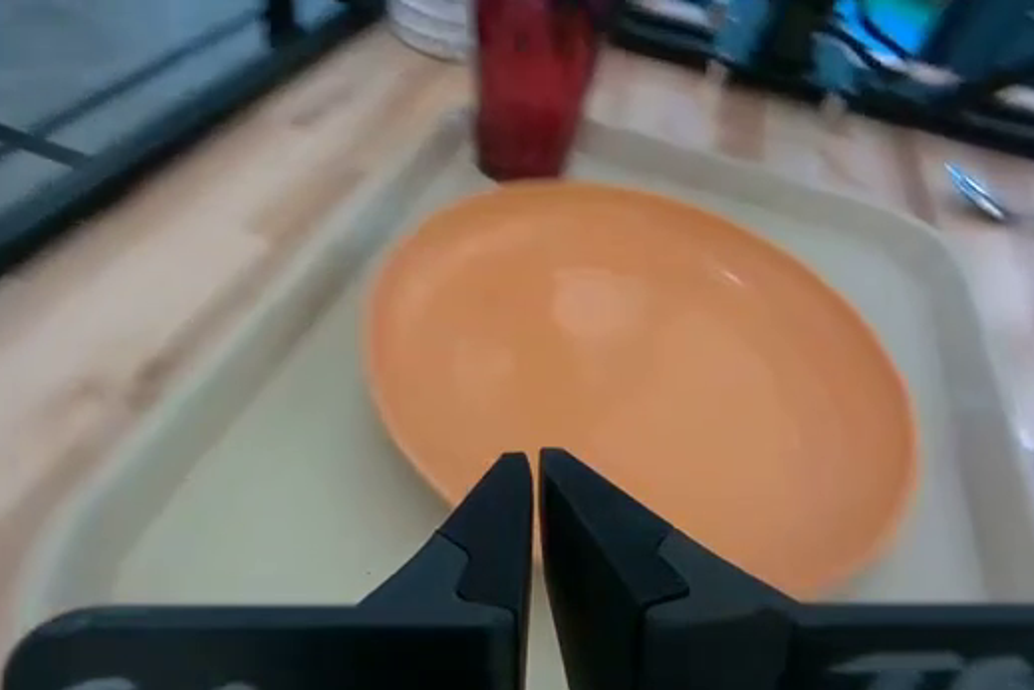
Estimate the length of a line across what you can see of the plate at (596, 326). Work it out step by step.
Real size ≈ 23.3 cm
Edge pixels: (369, 296), (916, 448)
Size in pixels = √((916 − 369)² + (448 − 296)²) = 568 px
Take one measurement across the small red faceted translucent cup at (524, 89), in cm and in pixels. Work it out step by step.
Real size ≈ 6.5 cm
Edge pixels: (479, 89), (587, 91)
Size in pixels = √((587 − 479)² + (91 − 89)²) = 108 px
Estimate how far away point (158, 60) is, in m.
2.41
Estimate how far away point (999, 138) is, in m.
0.57
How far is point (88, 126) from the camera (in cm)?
204.0
